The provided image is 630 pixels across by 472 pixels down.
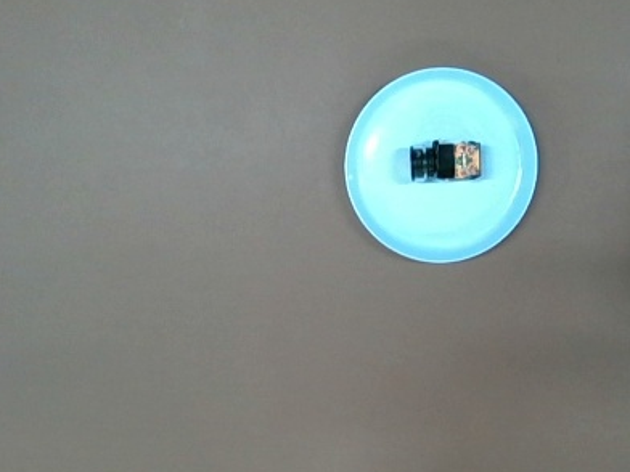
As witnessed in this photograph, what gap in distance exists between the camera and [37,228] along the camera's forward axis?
27.31 inches

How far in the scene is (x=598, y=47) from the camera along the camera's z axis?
0.583 metres

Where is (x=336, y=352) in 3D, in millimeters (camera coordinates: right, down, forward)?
(23, 123, 652)

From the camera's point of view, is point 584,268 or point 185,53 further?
point 185,53

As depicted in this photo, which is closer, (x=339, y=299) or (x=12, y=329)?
(x=339, y=299)

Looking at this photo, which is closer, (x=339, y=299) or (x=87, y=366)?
(x=339, y=299)

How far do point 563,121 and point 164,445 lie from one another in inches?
21.38

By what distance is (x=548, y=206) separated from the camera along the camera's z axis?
60.3cm

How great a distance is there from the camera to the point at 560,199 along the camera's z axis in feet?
1.972

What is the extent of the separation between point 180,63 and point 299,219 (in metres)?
0.192

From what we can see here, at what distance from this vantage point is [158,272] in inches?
26.63

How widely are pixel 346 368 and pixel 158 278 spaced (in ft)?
0.719

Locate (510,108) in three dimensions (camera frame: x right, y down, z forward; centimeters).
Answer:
(18.6, -12.2, 58.8)

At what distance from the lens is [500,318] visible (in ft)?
2.034

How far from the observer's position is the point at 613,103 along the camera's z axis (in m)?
0.585

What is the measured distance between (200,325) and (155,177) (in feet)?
0.522

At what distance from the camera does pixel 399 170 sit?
61.7 centimetres
